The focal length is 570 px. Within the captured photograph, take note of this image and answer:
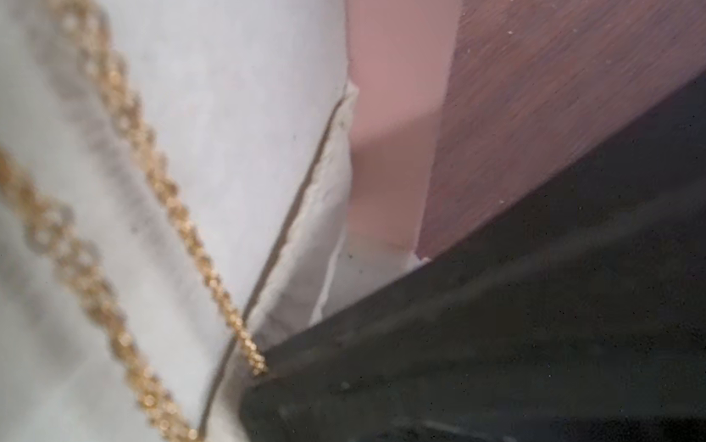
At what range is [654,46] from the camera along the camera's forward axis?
13.48 inches

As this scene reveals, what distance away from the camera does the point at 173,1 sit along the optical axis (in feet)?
0.205

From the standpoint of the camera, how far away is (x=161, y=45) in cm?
6.3

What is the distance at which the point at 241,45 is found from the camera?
0.079 m

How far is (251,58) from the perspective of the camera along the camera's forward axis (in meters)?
0.083
